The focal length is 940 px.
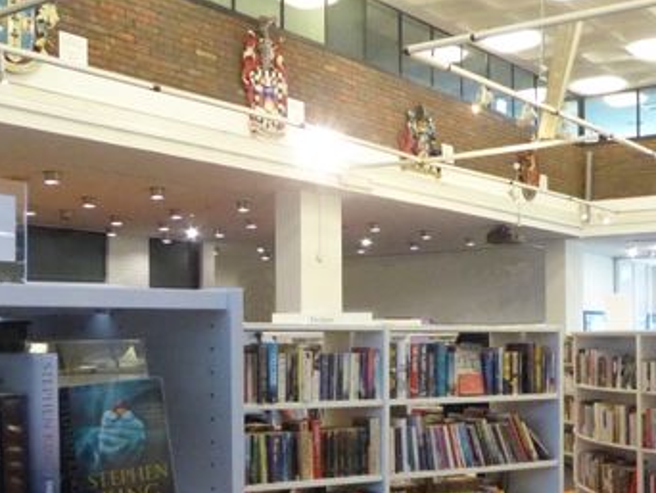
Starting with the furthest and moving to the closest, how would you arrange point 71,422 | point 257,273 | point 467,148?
point 257,273 → point 467,148 → point 71,422

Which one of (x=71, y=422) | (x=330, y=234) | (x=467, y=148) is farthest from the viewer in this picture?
(x=467, y=148)

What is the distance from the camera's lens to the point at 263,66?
32.6 feet

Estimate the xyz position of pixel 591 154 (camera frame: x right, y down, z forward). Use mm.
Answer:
(4304, -1482, 15411)

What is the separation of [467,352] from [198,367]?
4060 millimetres

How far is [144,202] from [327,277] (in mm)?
2372

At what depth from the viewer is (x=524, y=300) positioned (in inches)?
627

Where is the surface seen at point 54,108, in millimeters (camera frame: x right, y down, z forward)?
(-2117, -1056, 7545)

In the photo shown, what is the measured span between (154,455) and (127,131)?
22.5 ft

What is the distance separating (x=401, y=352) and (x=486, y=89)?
252 centimetres

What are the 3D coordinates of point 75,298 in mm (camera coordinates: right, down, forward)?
(-403, 85, 1524)

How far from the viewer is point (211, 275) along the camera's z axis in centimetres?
1633

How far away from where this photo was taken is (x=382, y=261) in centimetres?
1809

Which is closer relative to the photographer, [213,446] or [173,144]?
[213,446]

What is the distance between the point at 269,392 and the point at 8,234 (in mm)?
3480

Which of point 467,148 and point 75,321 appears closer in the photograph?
point 75,321

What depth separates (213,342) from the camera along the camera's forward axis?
1.71 meters

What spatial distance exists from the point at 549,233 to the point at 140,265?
20.8 feet

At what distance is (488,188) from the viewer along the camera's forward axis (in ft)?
40.7

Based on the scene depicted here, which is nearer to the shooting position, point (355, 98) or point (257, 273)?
point (355, 98)

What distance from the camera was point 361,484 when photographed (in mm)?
5183

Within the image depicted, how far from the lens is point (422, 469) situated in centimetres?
536

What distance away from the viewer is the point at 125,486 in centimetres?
153
